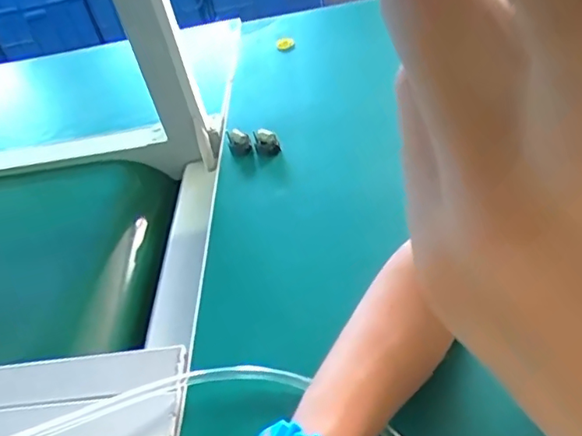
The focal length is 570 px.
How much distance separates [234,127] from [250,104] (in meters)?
0.047

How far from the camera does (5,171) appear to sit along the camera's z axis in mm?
713

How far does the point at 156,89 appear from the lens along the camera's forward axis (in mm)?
671

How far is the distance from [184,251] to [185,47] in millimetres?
446

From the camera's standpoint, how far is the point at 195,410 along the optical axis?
0.412m

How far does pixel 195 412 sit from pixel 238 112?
0.391 metres

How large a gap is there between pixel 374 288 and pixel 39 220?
53.4 cm

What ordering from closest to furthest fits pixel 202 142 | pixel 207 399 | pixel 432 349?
1. pixel 432 349
2. pixel 207 399
3. pixel 202 142

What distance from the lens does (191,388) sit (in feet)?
1.379

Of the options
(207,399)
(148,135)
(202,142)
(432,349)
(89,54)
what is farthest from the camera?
(89,54)

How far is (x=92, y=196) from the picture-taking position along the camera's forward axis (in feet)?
2.410

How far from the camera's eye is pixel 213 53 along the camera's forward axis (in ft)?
3.267

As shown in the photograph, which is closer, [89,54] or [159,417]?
[159,417]

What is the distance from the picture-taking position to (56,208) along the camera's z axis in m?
0.735

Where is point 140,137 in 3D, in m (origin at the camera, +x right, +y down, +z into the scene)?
(-0.194, -0.104, 0.737)

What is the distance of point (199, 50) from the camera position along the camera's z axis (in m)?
0.954

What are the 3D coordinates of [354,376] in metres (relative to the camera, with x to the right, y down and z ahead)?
(0.038, 0.094, 0.337)

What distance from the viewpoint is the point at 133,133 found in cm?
72.5

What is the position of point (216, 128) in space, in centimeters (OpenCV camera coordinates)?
(-9.0, -10.8, 68.8)

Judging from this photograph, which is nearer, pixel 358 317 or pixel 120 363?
pixel 358 317

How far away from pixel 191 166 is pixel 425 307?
0.399 meters

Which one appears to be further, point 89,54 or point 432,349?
point 89,54

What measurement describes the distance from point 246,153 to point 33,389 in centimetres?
31.6
